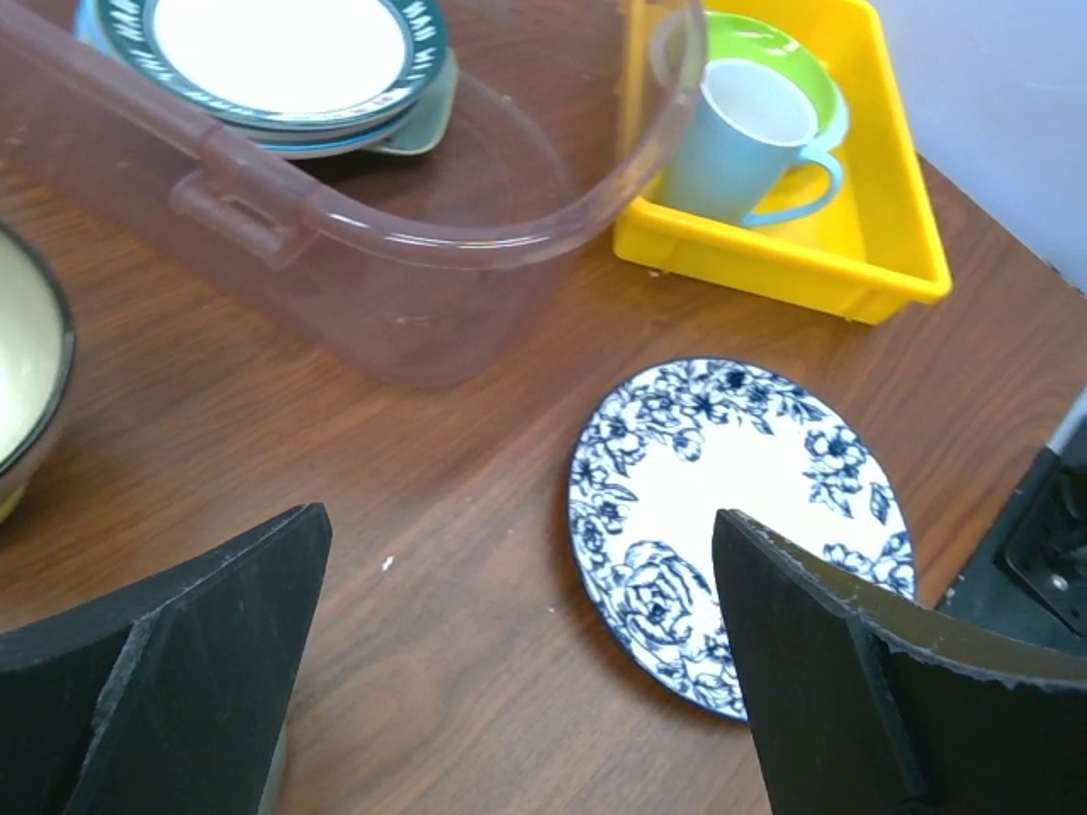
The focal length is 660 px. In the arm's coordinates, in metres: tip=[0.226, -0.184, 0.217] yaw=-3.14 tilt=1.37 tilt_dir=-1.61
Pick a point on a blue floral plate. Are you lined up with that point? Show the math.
Blue floral plate: at (692, 440)
Spot straight below the gripper: (440, 668)
Offset right in the picture ≈ 0.143 m
Offset up in the picture ≈ 0.138 m
Picture right, in the arm's axes = (cos(yaw), sin(yaw)) = (cos(-3.14), sin(-3.14)) = (-1.000, -0.002)
Picture up, in the arm's axes = (-sin(yaw), cos(yaw)) = (0.002, -1.000)
Move = offset right * picture right + offset up * picture up = 0.143 * (-1.000, -0.002) + 0.138 * (0.002, -1.000) = (-0.143, -0.138) m
Goal = tip + move = (0.226, -0.184) + (-0.143, -0.138) = (0.083, -0.322) m
Distance to move = sqrt((-0.143)^2 + (-0.138)^2) = 0.199 m
Lined up (within 0.02 m)? 0.199 >= 0.02, so no
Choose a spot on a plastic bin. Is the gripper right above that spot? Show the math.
Plastic bin: at (413, 264)
Spot straight below the gripper: (440, 668)
Offset right in the picture ≈ -0.033 m
Offset up in the picture ≈ 0.118 m
Picture right, in the arm's axes = (cos(yaw), sin(yaw)) = (cos(-3.14), sin(-3.14)) = (-1.000, -0.002)
Picture up, in the arm's axes = (-sin(yaw), cos(yaw)) = (0.002, -1.000)
Move = offset right * picture right + offset up * picture up = -0.033 * (-1.000, -0.002) + 0.118 * (0.002, -1.000) = (0.033, -0.118) m
Goal = tip + move = (0.226, -0.184) + (0.033, -0.118) = (0.259, -0.302) m
Distance to move = sqrt(0.033^2 + (-0.118)^2) = 0.123 m
Lined up (within 0.02 m)? 0.123 >= 0.02, so no
